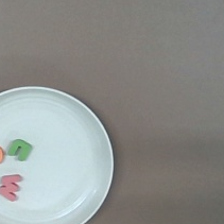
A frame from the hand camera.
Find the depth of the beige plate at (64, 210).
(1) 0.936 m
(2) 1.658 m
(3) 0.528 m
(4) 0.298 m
3

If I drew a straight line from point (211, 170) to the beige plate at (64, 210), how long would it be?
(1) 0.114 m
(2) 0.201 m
2

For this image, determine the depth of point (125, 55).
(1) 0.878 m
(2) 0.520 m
2

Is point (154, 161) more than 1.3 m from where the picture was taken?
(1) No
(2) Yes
1

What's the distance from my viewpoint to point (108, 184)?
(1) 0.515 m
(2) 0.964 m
1

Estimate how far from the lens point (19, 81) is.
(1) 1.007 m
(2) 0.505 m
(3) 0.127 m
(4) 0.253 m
2

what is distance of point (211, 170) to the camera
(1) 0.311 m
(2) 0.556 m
2

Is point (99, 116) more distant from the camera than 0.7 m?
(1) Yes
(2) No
2

